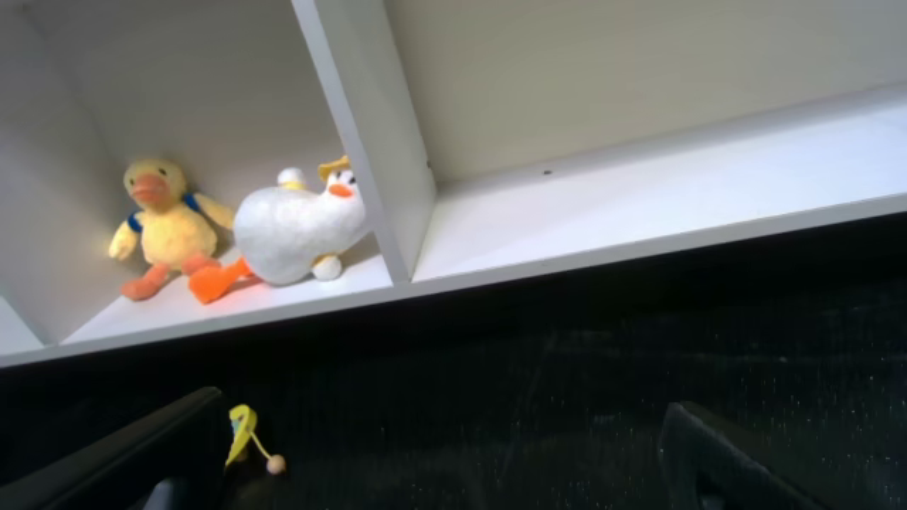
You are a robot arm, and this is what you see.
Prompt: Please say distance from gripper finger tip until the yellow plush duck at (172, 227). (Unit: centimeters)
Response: 42.6

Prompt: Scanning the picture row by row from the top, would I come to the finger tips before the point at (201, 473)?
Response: yes

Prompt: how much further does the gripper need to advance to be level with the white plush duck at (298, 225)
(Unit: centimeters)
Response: 23.6

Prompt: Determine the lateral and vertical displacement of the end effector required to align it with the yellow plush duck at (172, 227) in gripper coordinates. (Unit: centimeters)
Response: 26.7 to the left, then 10.4 down

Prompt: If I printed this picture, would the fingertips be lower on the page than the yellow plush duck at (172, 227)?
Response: yes

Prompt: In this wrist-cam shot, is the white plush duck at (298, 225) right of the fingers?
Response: no

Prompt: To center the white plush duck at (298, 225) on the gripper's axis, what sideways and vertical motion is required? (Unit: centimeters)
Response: 11.7 to the left, then 6.6 down

